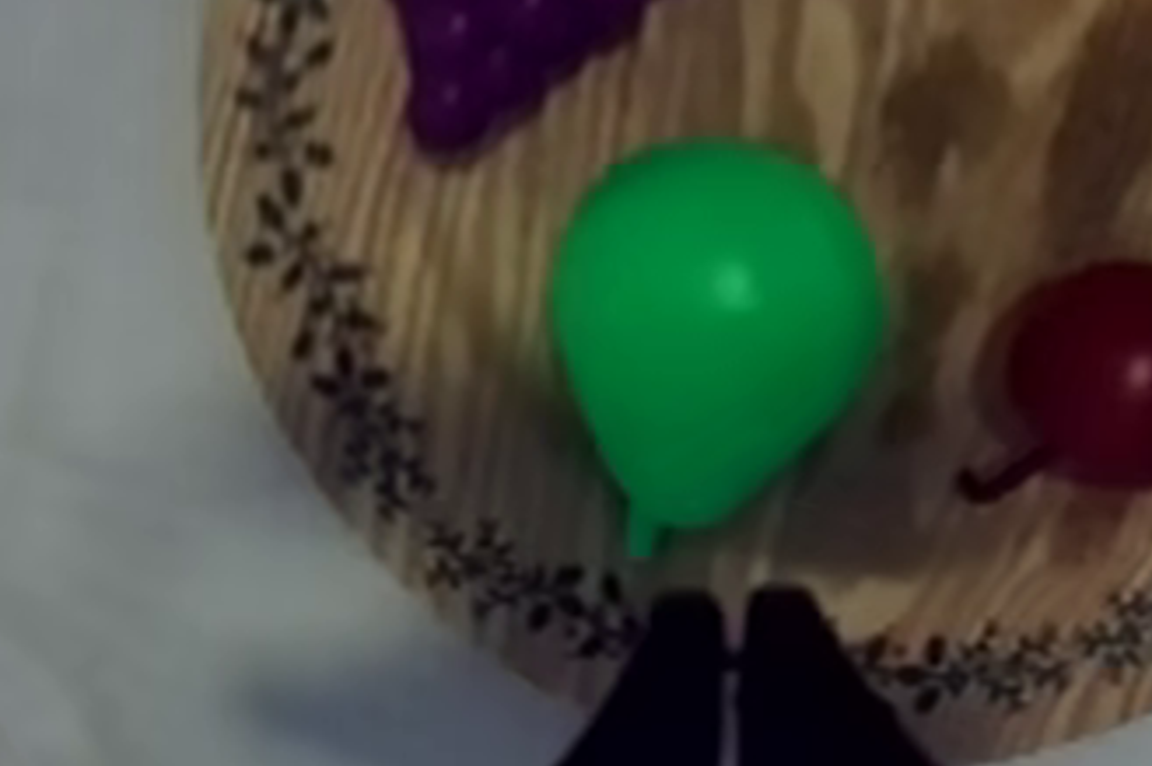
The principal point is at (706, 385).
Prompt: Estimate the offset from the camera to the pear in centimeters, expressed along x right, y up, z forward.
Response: (0.2, 1.3, 26.3)

